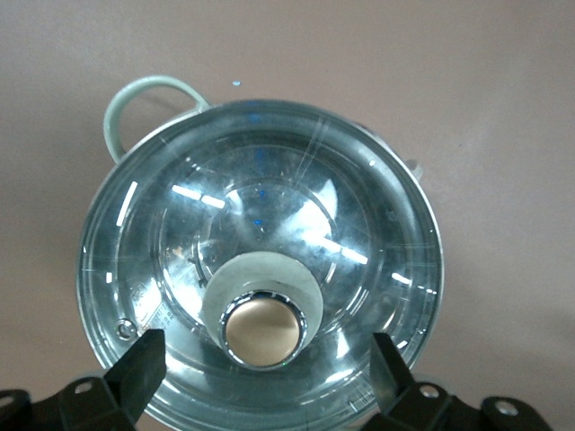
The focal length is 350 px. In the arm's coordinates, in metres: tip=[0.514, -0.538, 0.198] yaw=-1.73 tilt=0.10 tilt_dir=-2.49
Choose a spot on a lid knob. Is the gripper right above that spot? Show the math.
Lid knob: pixel (262, 329)
Spot straight below the gripper: (268, 342)
Error right in the picture: about -0.002 m
Error up in the picture: about 0.007 m
Picture right, in the arm's axes = (cos(yaw), sin(yaw)) = (cos(-1.73), sin(-1.73)) = (-0.159, -0.987)
Picture up, in the arm's axes = (-sin(yaw), cos(yaw)) = (0.987, -0.159)
Move = error right * picture right + error up * picture up = -0.002 * (-0.159, -0.987) + 0.007 * (0.987, -0.159) = (0.007, 0.001) m
Goal = tip + move = (0.514, -0.538) + (0.007, 0.001) = (0.521, -0.537) m
Distance to move = sqrt(0.007^2 + 0.001^2) = 0.007 m
Lined up (within 0.02 m)? 0.007 < 0.02, so yes
